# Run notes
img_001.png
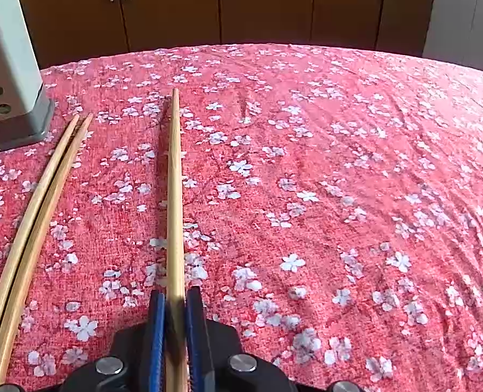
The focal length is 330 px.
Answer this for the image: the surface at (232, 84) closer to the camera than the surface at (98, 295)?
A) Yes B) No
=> B
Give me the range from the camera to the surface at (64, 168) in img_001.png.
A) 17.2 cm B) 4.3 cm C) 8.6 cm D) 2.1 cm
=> A
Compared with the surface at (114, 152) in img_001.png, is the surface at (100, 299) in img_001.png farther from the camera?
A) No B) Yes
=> A
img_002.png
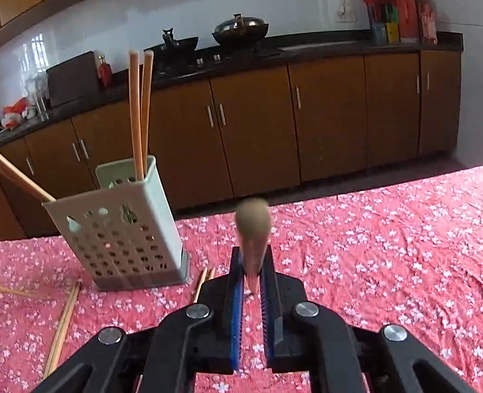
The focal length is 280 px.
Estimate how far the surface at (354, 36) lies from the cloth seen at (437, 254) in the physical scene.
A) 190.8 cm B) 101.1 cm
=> A
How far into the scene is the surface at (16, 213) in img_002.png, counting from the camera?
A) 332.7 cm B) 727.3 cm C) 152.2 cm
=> C
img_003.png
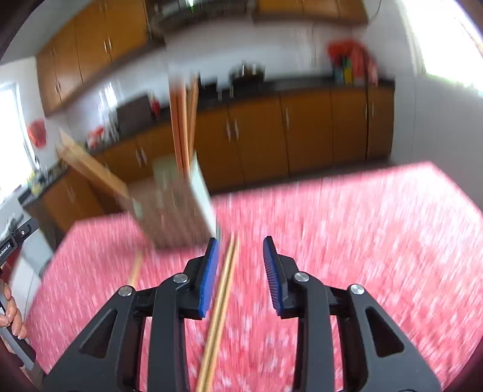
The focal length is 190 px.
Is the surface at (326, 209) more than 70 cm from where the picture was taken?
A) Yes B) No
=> B
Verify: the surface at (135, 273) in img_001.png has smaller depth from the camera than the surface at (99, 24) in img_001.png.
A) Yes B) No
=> A
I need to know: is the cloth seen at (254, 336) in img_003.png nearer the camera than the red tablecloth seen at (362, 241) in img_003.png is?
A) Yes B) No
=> A
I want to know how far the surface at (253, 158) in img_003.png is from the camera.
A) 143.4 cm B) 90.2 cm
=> A
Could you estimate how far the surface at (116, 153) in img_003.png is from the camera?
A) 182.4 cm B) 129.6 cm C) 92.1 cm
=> B
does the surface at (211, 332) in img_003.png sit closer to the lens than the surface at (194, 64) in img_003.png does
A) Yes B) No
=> A
